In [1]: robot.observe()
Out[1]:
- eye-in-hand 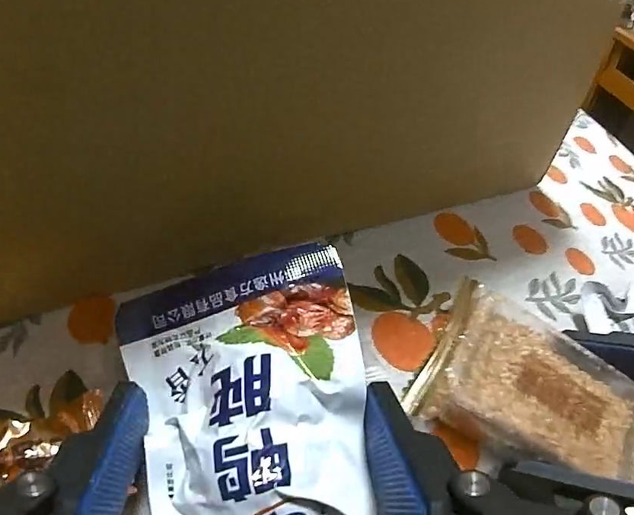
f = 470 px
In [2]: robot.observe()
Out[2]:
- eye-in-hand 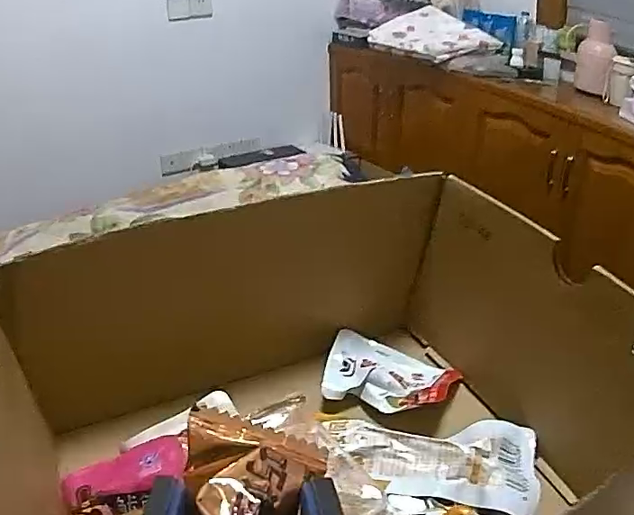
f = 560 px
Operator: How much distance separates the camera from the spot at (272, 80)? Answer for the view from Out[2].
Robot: The depth of the spot at (272, 80) is 216.6 cm.
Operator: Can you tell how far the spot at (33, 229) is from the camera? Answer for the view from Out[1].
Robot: Seen from the camera, the spot at (33, 229) lies at a depth of 11.7 cm.
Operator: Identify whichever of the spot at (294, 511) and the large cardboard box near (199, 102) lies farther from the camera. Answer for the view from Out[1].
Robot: Of the two, the spot at (294, 511) and the large cardboard box near (199, 102), the farther is the large cardboard box near (199, 102).
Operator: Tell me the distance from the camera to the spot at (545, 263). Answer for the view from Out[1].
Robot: The spot at (545, 263) is at a depth of 21.1 cm.
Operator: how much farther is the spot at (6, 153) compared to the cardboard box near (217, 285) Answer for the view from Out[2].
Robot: The camera's distance to the spot at (6, 153) is greater than its distance to the cardboard box near (217, 285) by 137.6 cm.
